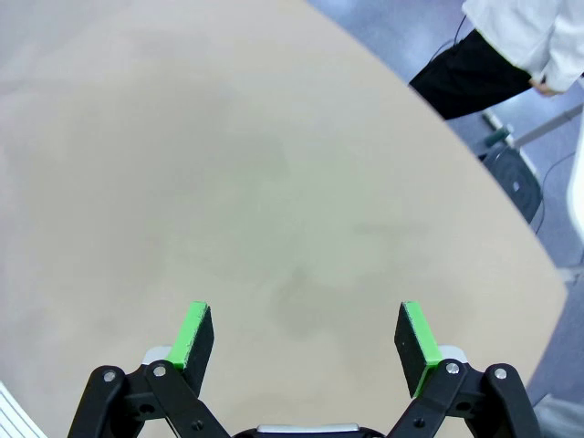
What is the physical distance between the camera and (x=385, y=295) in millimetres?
326

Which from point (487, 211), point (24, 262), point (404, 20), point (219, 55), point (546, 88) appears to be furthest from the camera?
point (404, 20)

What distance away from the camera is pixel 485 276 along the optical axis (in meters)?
0.35

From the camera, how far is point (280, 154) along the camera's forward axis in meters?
0.33

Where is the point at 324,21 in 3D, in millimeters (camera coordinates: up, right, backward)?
(271, 40, -377)

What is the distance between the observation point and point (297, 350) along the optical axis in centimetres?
29.9

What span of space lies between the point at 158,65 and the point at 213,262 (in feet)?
0.76

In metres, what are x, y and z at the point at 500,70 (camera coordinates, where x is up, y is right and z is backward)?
(0.404, 0.536, -0.670)

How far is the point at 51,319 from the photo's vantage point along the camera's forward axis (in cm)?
25.6

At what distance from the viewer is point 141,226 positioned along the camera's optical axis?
29.2 cm

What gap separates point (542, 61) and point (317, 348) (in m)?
0.79

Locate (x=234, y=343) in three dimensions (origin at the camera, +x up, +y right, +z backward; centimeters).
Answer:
(-10.8, -5.5, -28.9)

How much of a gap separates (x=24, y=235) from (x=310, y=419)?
0.35 m

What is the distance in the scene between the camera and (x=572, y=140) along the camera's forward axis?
1753mm

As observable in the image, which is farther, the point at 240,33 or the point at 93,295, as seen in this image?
the point at 240,33

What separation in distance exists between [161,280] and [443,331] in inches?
11.84

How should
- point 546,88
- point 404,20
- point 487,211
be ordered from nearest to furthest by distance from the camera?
1. point 487,211
2. point 546,88
3. point 404,20

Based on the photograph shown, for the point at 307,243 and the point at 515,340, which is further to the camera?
the point at 515,340

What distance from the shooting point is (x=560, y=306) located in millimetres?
380

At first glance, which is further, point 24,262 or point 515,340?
point 515,340

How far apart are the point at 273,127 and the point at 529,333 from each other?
43.0 cm

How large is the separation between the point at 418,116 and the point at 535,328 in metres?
0.34

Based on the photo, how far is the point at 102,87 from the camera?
1.005 ft
